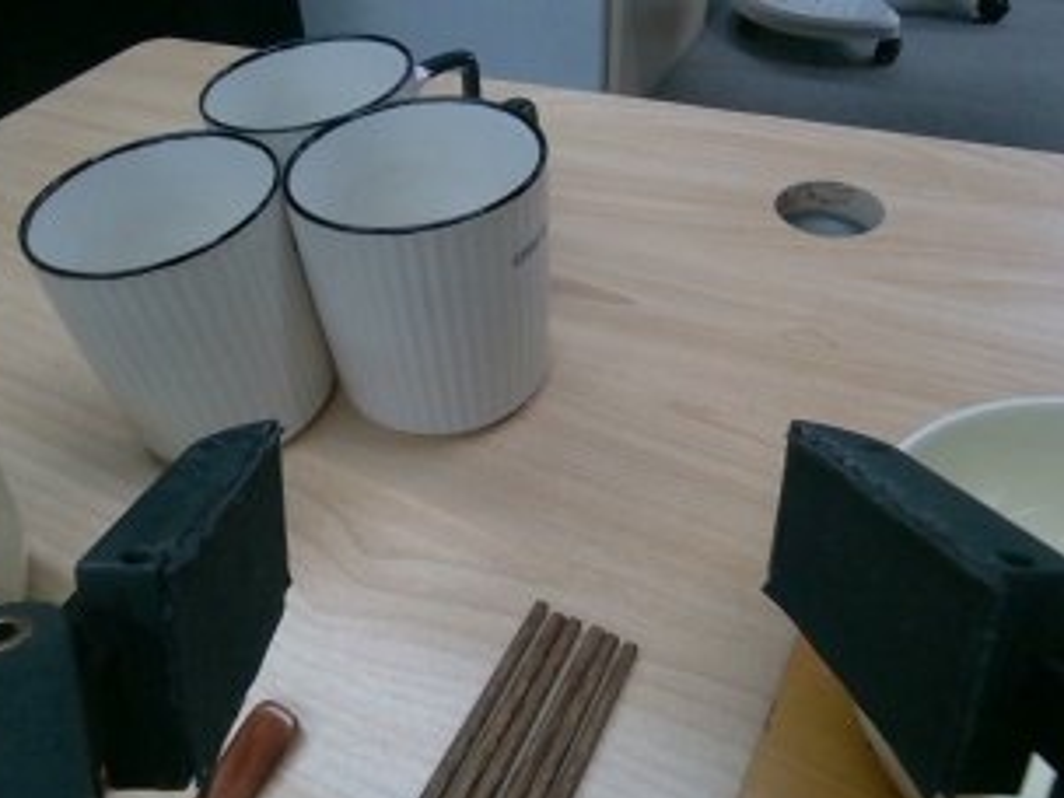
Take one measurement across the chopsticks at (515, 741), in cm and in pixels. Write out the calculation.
Actual size ≈ 3.4 cm
Edge pixels: (469, 715), (578, 777)
Size in the image = √((578 − 469)² + (777 − 715)²) = 125 px
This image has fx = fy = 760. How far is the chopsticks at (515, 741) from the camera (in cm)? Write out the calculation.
Depth = focal length × actual size ÷ size in the image = 760 × 3.4 ÷ 125 = 20.7 cm
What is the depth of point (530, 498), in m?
0.268
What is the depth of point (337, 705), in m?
0.224
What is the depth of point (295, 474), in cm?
28.8
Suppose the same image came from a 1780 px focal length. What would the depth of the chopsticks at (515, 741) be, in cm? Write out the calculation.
Depth = focal length × actual size ÷ size in the image = 1780 × 3.4 ÷ 125 = 48.4 cm
